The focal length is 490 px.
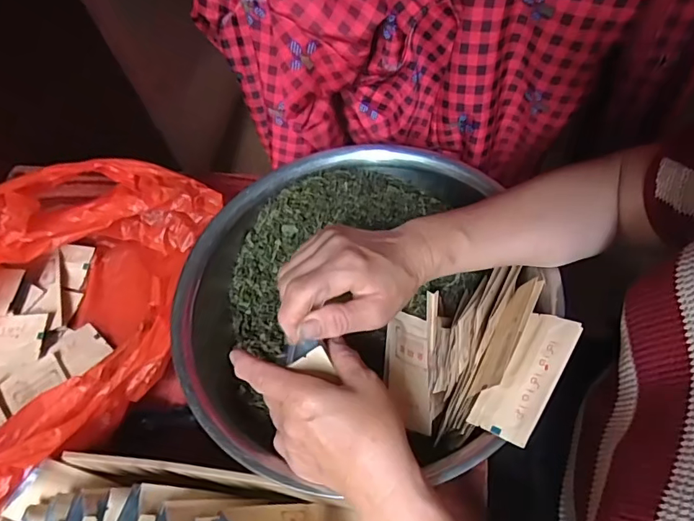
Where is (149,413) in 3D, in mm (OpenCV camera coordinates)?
(-187, 147, 504)

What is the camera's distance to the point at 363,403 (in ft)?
1.11

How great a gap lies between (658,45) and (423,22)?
23.7 cm

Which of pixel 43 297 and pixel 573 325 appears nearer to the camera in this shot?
pixel 573 325

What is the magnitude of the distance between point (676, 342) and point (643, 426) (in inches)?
2.22

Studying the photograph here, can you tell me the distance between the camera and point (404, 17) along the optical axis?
504 millimetres

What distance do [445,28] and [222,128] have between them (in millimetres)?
1342

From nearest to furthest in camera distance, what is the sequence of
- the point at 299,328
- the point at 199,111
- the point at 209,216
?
the point at 299,328, the point at 209,216, the point at 199,111

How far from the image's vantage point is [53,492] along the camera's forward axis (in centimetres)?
41.3

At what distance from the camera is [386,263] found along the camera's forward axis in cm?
35.7

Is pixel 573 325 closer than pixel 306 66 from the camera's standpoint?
Yes

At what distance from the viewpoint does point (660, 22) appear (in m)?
0.43

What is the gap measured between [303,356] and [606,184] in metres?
0.29

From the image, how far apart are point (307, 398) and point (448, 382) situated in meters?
0.13

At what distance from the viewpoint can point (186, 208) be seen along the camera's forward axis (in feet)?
1.77

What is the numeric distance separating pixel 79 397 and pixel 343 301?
0.23 metres

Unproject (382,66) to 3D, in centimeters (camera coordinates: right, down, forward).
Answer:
(3.9, -20.7, 52.6)

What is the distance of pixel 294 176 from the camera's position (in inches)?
20.66

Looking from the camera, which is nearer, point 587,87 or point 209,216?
point 587,87

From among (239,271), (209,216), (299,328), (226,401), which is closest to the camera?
(299,328)

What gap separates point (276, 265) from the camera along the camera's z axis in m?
0.52

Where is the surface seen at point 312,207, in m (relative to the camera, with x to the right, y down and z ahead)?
(-0.033, -0.054, 0.517)

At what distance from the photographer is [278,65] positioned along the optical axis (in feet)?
1.73
